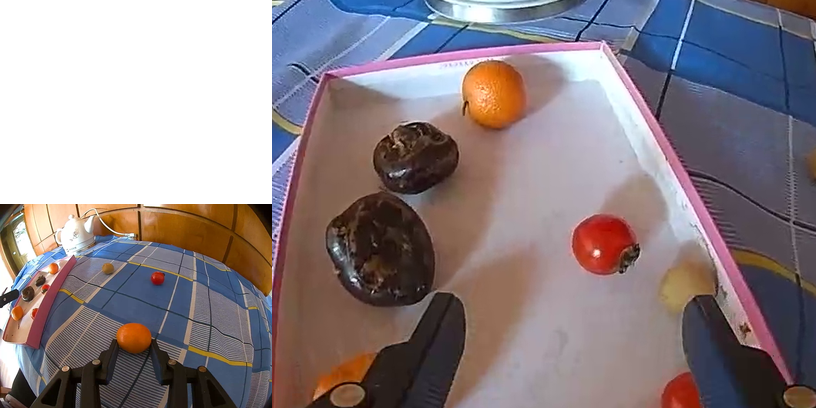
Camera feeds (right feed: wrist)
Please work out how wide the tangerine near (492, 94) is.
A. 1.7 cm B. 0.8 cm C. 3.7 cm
C. 3.7 cm

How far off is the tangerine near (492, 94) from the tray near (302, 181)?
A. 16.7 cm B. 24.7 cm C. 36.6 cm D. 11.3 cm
D. 11.3 cm

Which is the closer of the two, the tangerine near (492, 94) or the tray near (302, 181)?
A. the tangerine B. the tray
B. the tray

